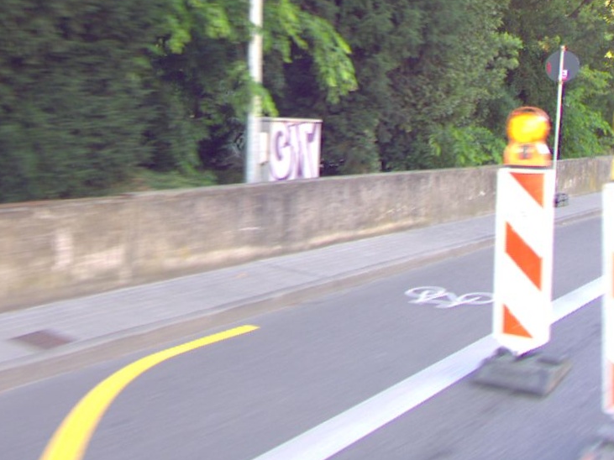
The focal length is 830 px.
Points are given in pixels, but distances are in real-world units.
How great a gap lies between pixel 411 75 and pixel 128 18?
617 centimetres

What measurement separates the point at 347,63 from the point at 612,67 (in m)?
19.7

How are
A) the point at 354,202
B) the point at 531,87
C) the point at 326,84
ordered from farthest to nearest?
the point at 531,87
the point at 326,84
the point at 354,202

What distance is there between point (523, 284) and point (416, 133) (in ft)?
24.4

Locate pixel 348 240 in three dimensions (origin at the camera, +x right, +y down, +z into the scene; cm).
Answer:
(48, 12, 1063)

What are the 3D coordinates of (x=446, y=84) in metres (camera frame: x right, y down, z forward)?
(2.34, -2.42, 15.09)

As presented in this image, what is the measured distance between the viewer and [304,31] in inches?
458

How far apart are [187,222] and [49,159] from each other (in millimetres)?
1612

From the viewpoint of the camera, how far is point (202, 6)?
949 centimetres

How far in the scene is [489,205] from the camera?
50.5 ft

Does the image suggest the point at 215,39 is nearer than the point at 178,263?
No

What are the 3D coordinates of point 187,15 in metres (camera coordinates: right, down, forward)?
(-1.52, -2.71, 10.78)

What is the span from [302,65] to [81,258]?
7.27 metres

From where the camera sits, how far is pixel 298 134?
11646 millimetres

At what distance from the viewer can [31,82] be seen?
804cm

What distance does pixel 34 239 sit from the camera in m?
6.24

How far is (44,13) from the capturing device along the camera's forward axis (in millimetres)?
7430

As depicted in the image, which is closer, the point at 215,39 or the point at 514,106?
the point at 215,39

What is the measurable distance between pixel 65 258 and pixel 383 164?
26.2ft

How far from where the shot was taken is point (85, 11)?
323 inches

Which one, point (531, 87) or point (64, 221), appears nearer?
point (64, 221)

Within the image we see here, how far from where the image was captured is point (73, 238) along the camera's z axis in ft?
21.7

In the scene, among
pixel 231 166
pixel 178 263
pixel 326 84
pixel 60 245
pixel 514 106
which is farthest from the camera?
pixel 514 106
